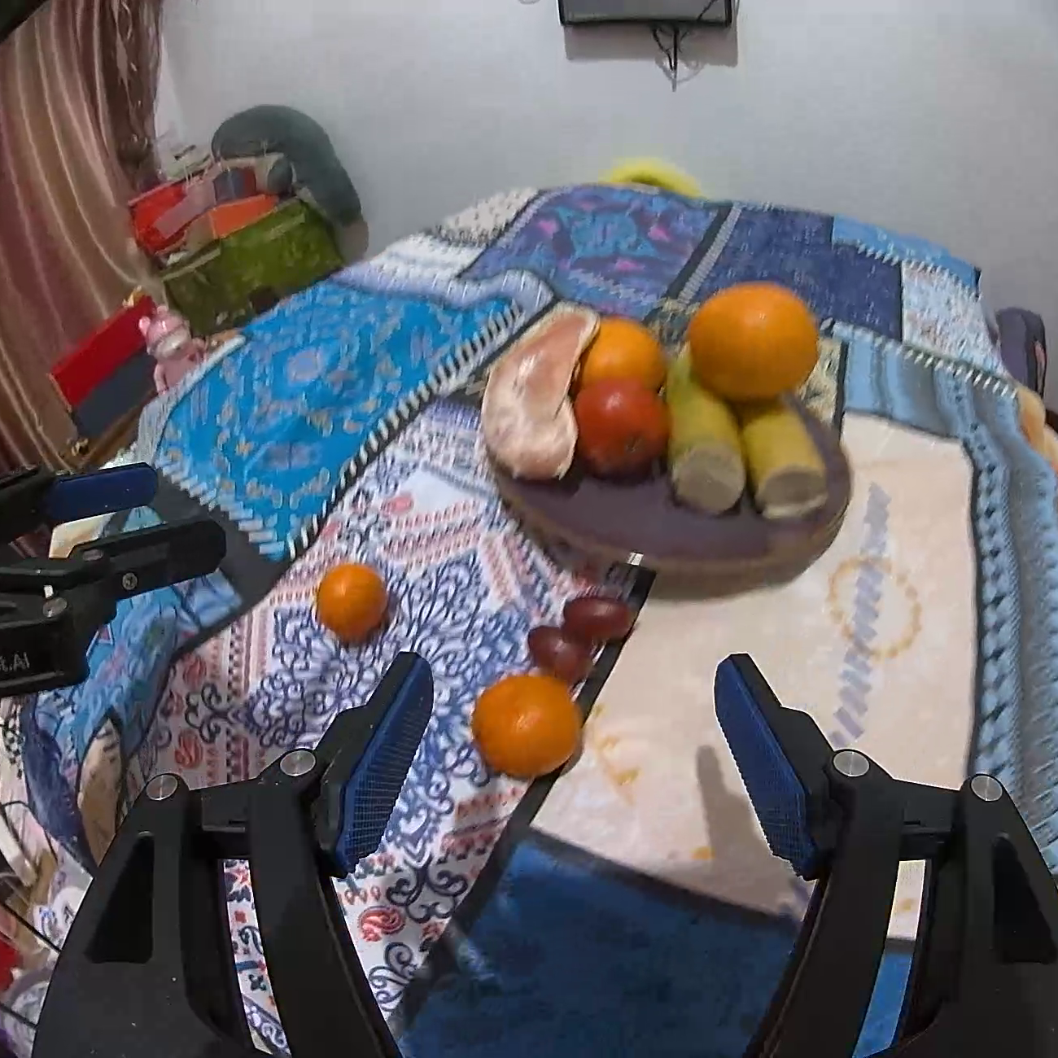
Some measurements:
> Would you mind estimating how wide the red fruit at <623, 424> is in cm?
4.3 centimetres
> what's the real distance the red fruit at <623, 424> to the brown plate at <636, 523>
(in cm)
4.6 centimetres
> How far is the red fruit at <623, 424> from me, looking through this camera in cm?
22.5 centimetres
